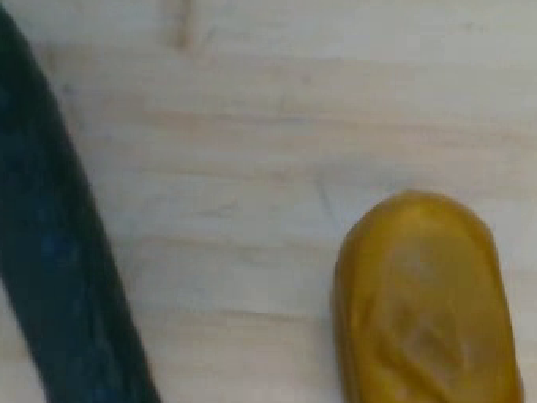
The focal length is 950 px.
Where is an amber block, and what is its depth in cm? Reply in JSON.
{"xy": [427, 340], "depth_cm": 27.2}
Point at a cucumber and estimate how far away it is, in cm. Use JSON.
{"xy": [40, 247], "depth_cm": 32.2}
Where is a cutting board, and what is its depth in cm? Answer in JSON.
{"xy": [239, 116], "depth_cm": 36.0}
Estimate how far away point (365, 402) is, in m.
0.277
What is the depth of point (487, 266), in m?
0.281
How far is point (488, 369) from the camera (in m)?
0.270
